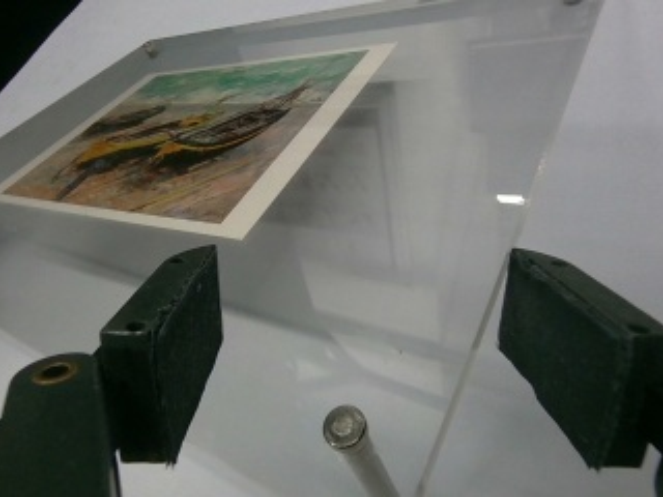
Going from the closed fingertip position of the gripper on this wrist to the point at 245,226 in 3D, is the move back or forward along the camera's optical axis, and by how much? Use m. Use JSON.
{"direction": "forward", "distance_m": 0.026}

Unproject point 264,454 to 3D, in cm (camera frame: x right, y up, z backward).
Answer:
(-2.3, -7.0, -15.2)

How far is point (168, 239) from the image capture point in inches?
9.18

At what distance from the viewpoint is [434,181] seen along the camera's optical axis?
0.600 feet

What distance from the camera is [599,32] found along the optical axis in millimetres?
188

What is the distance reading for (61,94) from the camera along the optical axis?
16.32 inches

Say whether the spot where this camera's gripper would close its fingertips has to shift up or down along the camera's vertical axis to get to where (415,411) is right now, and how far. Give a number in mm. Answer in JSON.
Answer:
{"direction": "down", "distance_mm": 44}

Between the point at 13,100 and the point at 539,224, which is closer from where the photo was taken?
the point at 539,224

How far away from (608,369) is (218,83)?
23.2 centimetres

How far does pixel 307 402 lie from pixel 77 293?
0.523 ft

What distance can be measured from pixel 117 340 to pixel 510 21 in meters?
0.224

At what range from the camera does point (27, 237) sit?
0.983 ft

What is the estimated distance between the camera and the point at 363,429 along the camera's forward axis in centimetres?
7.8

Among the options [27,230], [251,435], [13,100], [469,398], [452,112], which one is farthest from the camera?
[13,100]

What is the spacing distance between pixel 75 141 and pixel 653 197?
26.9 centimetres

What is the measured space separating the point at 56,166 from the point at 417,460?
8.57 inches

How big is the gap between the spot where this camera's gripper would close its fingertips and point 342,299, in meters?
0.060

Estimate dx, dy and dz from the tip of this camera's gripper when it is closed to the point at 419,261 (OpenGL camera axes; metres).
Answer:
(0.026, 0.001, -0.054)

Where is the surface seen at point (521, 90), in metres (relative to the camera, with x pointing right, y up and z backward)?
(0.079, 0.066, -0.189)

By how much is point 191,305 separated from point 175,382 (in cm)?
1.5

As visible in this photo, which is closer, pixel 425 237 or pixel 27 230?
pixel 425 237

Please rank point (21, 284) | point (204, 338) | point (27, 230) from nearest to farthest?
point (204, 338)
point (21, 284)
point (27, 230)

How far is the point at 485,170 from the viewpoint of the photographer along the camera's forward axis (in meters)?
0.175

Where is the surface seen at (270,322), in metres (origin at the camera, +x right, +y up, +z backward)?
(-0.024, -0.029, -0.179)

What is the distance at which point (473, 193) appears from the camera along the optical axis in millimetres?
172

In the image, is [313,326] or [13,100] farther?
[13,100]

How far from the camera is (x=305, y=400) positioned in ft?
0.510
